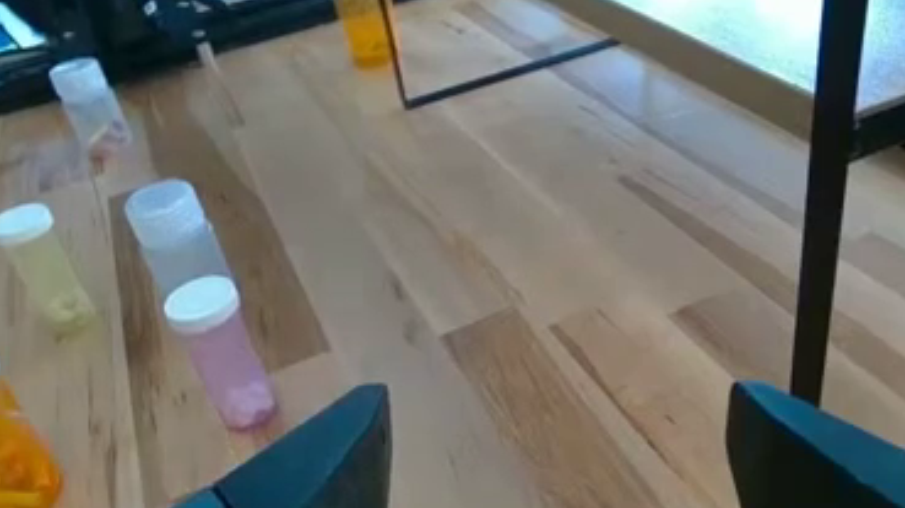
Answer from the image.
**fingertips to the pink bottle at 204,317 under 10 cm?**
no

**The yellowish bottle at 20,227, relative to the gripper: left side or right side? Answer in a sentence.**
Horizontally, the yellowish bottle at 20,227 is offset from the gripper to the left.

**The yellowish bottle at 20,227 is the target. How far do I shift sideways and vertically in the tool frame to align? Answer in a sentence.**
To center the yellowish bottle at 20,227 on the tool axis, the gripper moves 9.0 in left and 1.9 in down.

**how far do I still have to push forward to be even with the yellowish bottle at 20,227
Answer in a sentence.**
The gripper's remaining advance to be level with the yellowish bottle at 20,227 is 9.9 in.

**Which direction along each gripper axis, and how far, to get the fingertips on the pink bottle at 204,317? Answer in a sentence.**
In the end effector's own frame, reaching the pink bottle at 204,317 takes a move of 4.6 in left, 2.3 in down and 6.7 in forward.

